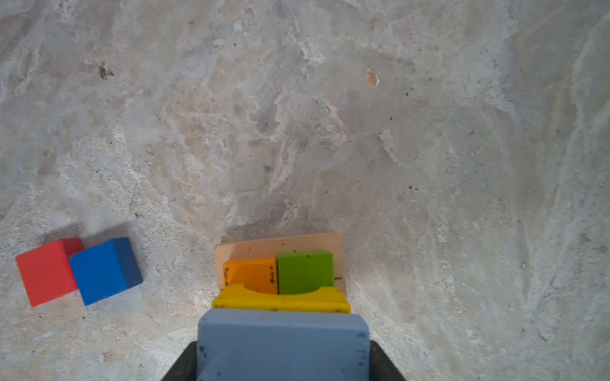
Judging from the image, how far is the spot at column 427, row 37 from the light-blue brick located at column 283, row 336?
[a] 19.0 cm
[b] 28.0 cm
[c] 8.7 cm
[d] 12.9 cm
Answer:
a
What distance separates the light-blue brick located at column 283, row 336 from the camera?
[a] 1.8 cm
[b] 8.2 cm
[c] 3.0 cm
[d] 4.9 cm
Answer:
b
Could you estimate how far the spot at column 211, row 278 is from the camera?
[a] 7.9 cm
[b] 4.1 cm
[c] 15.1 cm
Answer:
c
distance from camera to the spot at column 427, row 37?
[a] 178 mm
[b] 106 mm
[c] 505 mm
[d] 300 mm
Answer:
a
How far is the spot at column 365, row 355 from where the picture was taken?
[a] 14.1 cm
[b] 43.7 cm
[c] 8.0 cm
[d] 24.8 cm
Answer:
c
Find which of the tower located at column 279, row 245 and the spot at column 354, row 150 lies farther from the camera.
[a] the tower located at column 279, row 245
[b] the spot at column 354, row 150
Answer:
b
